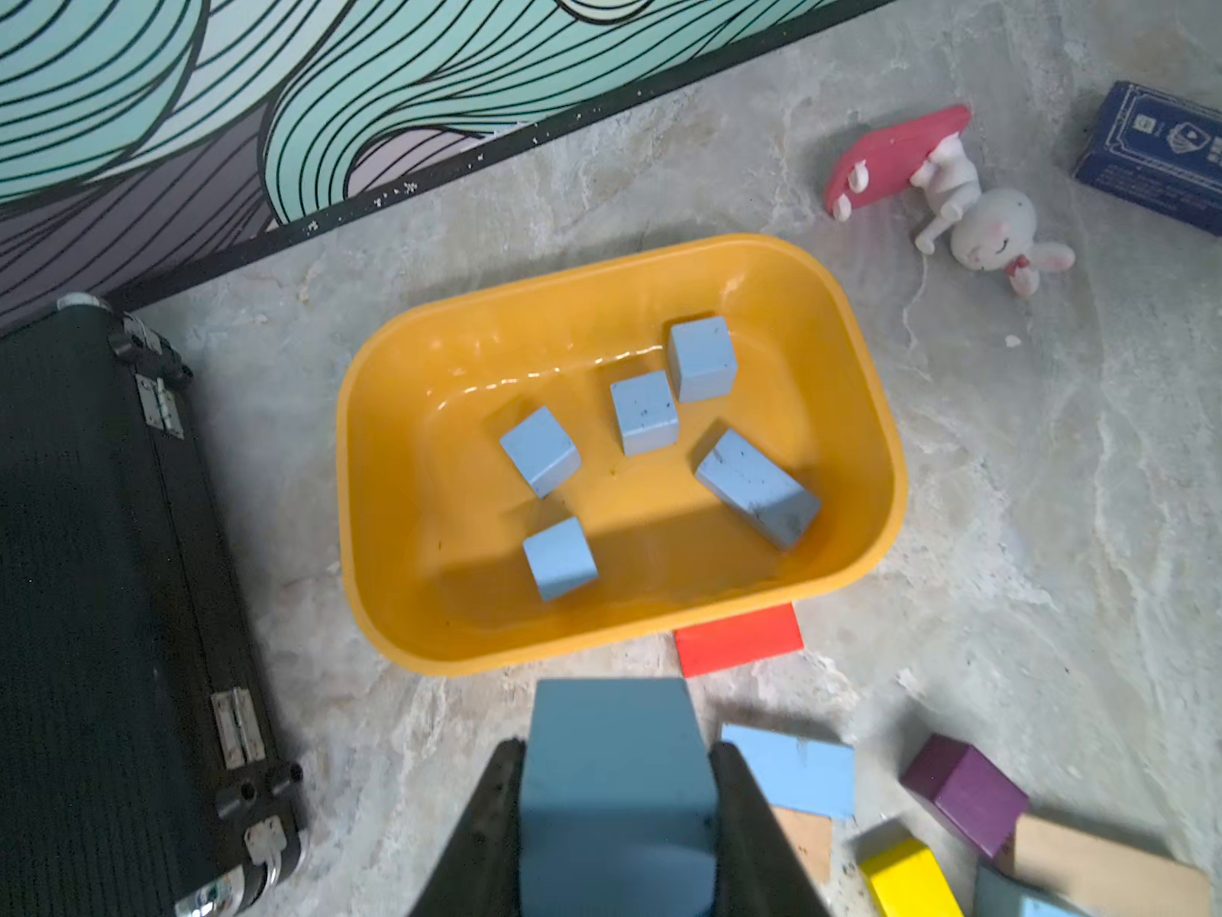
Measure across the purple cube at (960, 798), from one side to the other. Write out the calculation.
True span: about 3.1 cm
Edges: (943, 822), (990, 761)
Span in the image = sqrt((990 - 943)^2 + (822 - 761)^2) = 77 px
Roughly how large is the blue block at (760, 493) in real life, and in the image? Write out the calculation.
True span: about 6.1 cm
Edges: (710, 453), (807, 530)
Span in the image = sqrt((807 - 710)^2 + (530 - 453)^2) = 124 px
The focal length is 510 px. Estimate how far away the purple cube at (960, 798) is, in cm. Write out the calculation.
Distance from the camera = focal length * true span / span in the image = 510 * 3.1 / 77 = 20.5 cm
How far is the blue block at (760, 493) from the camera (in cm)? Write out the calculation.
Distance from the camera = focal length * true span / span in the image = 510 * 6.1 / 124 = 25.1 cm
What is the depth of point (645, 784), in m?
0.079
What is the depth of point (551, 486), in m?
0.282
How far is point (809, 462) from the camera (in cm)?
28.2
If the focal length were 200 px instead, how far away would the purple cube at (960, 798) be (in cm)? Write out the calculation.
Distance from the camera = focal length * true span / span in the image = 200 * 3.1 / 77 = 8.1 cm
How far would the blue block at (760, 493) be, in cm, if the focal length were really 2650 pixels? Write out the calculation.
Distance from the camera = focal length * true span / span in the image = 2650 * 6.1 / 124 = 130.4 cm
